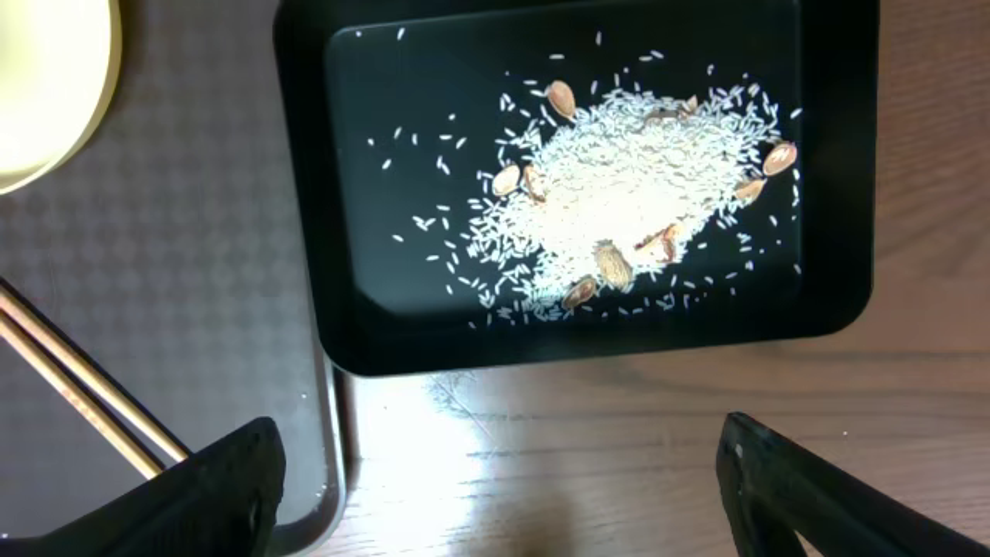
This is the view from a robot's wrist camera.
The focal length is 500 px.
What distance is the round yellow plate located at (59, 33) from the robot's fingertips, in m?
0.316 metres in a straight line.
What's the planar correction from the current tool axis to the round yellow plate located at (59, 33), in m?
The gripper should go 0.223 metres left and 0.078 metres up.
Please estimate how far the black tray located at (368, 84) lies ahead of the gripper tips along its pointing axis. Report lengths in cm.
Roughly 20.9 centimetres ahead of the tips.
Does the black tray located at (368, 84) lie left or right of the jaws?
Left.
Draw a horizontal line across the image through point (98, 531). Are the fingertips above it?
Yes.
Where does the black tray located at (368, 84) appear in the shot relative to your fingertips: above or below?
In the shot, the black tray located at (368, 84) is above the fingertips.
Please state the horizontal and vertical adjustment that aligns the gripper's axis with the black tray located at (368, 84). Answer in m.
In the gripper's frame, pointing the fingers straight at the black tray located at (368, 84) calls for a shift of 0.065 metres left and 0.054 metres up.
